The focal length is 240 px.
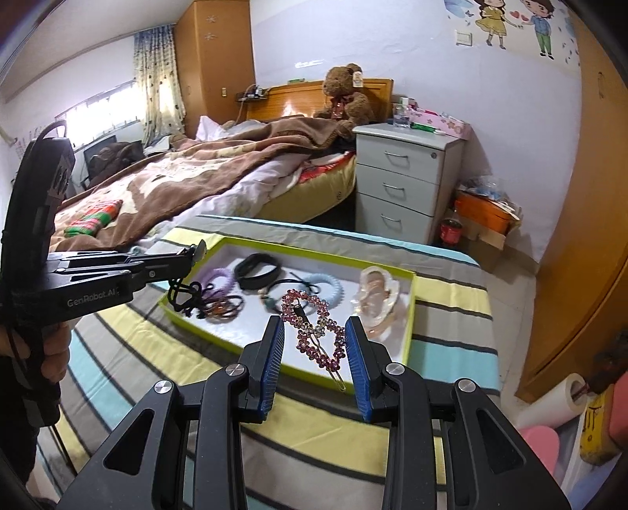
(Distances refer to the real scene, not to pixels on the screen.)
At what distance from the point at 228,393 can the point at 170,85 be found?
2.98 meters

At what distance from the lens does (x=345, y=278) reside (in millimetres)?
308

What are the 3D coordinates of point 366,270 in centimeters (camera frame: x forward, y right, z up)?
(27.4, 6.3, -0.8)

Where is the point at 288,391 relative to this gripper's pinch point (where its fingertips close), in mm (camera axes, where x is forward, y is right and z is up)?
(73, -24, -83)

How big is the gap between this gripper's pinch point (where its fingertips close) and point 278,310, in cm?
14.9

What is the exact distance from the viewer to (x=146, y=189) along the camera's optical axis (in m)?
0.85

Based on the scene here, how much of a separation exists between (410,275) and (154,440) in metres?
0.28

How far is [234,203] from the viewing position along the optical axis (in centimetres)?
69.1

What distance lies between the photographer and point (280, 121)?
1115 millimetres

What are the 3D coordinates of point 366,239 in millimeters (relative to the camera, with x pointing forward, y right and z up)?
(378, 87, 38)

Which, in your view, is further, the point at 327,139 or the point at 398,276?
the point at 327,139

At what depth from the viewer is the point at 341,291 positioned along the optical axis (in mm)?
293

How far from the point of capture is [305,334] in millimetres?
120

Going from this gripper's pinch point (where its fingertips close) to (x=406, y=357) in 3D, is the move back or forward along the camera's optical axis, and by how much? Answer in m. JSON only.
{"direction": "forward", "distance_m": 0.058}

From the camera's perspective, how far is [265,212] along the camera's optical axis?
0.83 meters

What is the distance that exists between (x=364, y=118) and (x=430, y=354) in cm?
114.0

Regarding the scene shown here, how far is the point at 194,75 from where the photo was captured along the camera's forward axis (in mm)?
1526

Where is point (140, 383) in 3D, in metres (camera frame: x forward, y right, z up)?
(0.197, -0.195, -0.136)

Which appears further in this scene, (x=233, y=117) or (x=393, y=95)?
(x=233, y=117)

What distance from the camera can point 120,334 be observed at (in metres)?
0.25

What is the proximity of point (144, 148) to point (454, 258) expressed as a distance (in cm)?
287.9

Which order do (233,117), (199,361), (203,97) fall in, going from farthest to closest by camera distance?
1. (233,117)
2. (203,97)
3. (199,361)

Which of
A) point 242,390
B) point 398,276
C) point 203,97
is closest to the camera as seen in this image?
point 242,390

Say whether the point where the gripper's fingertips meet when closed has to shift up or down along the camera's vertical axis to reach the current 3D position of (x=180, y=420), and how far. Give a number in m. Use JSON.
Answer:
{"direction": "down", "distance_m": 0.017}

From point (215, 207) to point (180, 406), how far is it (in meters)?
0.67

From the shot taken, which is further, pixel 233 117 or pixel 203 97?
pixel 233 117

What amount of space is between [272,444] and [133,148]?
2.75m
